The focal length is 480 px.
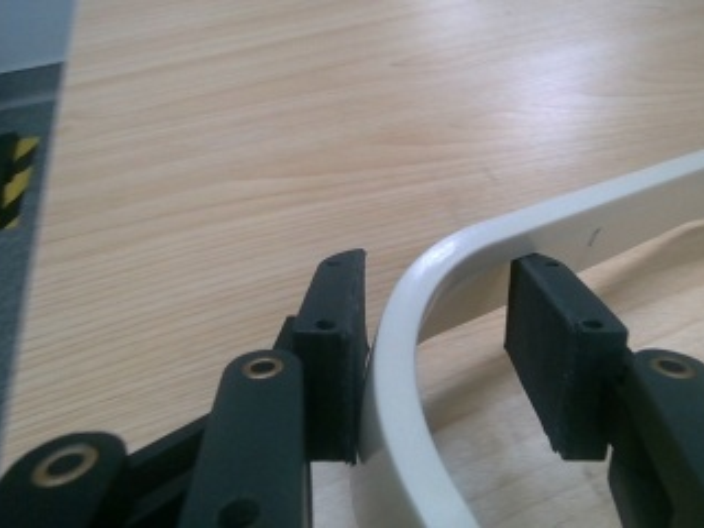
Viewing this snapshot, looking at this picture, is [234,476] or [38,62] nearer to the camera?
[234,476]

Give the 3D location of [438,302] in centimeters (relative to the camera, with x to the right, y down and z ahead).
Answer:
(1.7, 0.8, 9.3)

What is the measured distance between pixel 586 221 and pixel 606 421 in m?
0.049

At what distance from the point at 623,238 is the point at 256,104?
171mm

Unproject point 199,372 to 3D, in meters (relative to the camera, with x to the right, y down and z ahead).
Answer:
(-0.045, 0.033, 0.147)

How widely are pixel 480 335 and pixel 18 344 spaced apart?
0.146 meters

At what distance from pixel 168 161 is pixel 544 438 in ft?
0.587

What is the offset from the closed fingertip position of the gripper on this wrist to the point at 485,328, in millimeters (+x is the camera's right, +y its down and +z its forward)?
(22, 12, 31)

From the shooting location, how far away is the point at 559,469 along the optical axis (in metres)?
0.117

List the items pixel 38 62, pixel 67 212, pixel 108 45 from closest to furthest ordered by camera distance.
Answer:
pixel 67 212
pixel 108 45
pixel 38 62

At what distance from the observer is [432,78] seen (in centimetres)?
22.7

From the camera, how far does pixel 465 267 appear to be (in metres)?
0.091

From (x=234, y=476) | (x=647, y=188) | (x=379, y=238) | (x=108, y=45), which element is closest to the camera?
(x=234, y=476)

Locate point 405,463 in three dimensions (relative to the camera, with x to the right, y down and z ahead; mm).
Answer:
(7, 27, 63)

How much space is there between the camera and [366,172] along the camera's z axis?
19.2 cm

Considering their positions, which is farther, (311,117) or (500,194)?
(311,117)

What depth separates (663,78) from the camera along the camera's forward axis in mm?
209

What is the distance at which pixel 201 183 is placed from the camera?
0.652 feet

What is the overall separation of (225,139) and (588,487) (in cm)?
18.8

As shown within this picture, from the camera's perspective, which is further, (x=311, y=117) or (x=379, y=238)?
(x=311, y=117)

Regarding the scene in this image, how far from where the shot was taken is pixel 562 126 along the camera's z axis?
0.646 ft

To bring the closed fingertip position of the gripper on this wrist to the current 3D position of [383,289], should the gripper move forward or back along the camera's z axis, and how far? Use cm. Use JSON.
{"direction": "forward", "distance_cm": 4.6}

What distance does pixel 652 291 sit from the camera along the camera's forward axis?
144 millimetres

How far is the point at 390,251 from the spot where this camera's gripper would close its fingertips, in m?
0.056

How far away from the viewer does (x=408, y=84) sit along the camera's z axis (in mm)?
226

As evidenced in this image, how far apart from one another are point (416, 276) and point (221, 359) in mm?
85

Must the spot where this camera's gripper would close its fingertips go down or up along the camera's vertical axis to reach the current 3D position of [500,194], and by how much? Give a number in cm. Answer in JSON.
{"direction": "up", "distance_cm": 3.4}
